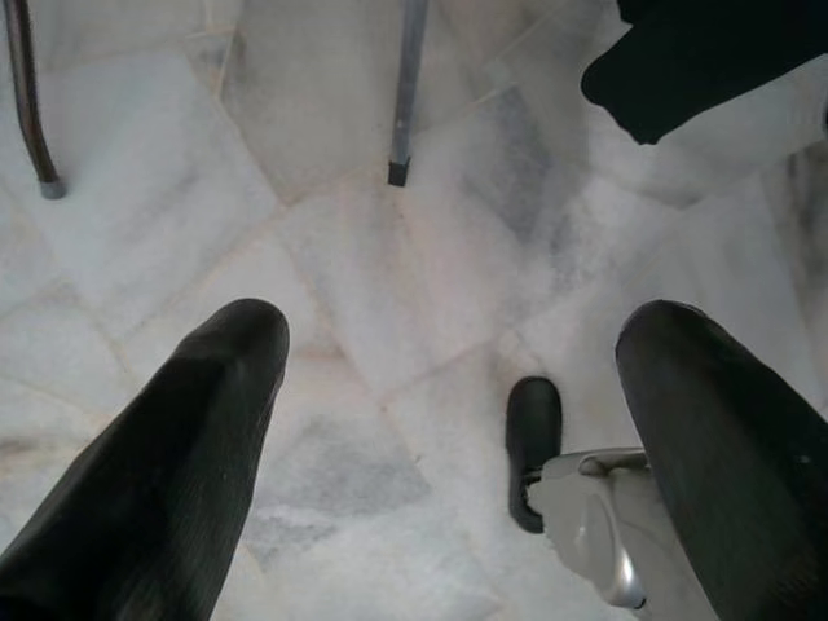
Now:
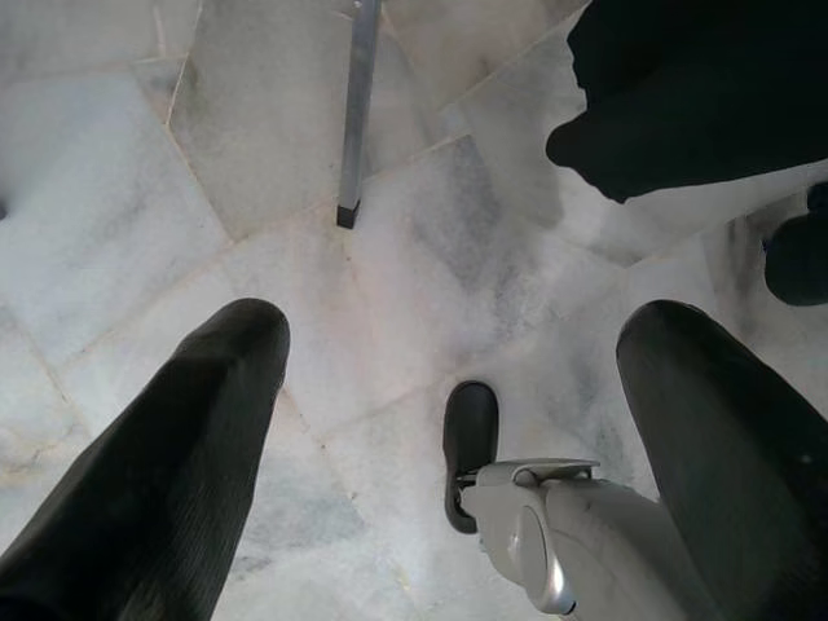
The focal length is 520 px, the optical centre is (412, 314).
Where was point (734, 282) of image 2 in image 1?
[797, 219]
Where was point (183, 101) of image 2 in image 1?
[231, 72]
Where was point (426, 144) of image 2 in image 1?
[472, 98]
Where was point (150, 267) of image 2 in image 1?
[205, 236]
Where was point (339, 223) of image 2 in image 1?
[390, 181]
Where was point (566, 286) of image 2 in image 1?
[622, 232]
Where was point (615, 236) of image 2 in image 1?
[669, 178]
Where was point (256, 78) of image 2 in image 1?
[302, 45]
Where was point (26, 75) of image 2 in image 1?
[82, 58]
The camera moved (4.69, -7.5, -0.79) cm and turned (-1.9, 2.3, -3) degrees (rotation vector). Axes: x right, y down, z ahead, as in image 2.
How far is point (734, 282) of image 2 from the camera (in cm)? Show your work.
In image 1: (797, 219)
Lens distortion: small
With the camera's turn undone = (797, 219) rotated by (1.9, -2.3, 3) degrees = (772, 223)
Parallax in y = 223 − 282 = -59 px
Pixels from centre = 223 − 314 = -91 px
Depth = (focal length × move down − pixels from centre × move ahead) / parallax = (520 × (-7.5) − (-91) × (-0.79)) / (-59) = (-3900 − 71.89) / (-59) = -3971.89 / (-59) = 67.3 cm
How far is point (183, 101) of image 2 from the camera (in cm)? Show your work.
In image 1: (231, 72)
Lens distortion: small
With the camera's turn undone = (231, 72) rotated by (1.9, -2.3, 3) degrees = (218, 37)
Parallax in y = 37 − 101 = -64 px
Pixels from centre = 37 − 314 = -277 px
Depth = (focal length × move down − pixels from centre × move ahead) / parallax = (520 × (-7.5) − (-277) × (-0.79)) / (-64) = (-3900 − 218.83) / (-64) = -4118.83 / (-64) = 64.4 cm
